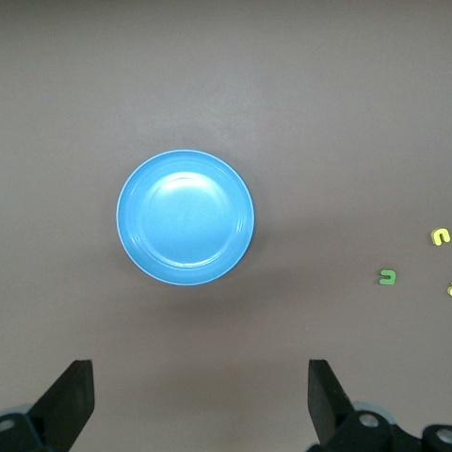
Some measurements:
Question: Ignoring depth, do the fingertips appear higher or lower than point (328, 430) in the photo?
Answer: higher

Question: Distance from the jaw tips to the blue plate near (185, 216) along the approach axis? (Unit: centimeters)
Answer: approximately 38.6 cm

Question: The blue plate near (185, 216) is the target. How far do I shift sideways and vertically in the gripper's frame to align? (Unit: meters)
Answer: 0.050 m to the left, 0.050 m up

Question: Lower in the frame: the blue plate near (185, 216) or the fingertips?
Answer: the fingertips

